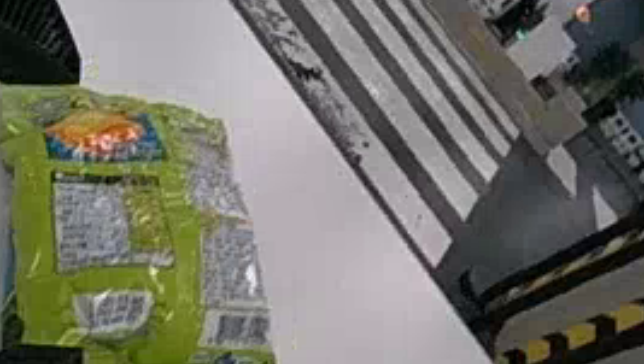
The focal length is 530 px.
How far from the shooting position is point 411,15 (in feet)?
17.709

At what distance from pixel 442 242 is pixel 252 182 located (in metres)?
2.404

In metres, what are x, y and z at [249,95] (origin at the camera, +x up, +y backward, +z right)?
(0.095, -0.576, -0.080)

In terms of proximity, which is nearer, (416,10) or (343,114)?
(343,114)

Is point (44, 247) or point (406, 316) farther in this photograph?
point (406, 316)

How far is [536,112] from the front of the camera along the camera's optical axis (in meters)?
6.709

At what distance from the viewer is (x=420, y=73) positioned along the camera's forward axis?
435.7cm

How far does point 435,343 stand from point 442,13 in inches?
266.30

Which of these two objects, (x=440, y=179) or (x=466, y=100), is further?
(x=466, y=100)

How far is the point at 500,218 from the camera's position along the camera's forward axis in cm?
373.3

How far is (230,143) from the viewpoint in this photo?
0.499m

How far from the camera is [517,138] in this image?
5.756 meters

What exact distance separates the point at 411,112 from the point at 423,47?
1.591 m

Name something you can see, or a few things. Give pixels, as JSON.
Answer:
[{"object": "green snack bag", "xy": [114, 189]}]

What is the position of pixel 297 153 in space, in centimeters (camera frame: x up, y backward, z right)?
(3.1, -58.1, -2.8)

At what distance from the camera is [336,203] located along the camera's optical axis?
1.899ft

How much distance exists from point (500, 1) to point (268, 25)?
22.883 feet

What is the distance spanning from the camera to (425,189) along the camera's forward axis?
3004 mm
